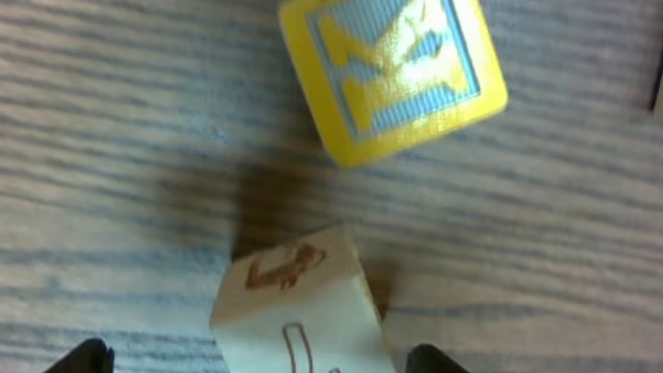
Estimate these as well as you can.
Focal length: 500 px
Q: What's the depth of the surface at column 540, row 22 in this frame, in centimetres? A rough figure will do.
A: That's 11 centimeters.
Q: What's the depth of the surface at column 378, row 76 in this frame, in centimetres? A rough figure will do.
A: That's 8 centimeters.
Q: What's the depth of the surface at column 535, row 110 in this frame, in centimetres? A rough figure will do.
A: That's 12 centimeters.
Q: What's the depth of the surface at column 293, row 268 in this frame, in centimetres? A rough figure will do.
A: That's 10 centimeters.
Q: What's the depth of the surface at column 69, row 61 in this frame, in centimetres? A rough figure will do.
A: That's 11 centimeters.
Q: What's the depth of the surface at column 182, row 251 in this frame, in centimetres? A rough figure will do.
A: That's 12 centimeters.
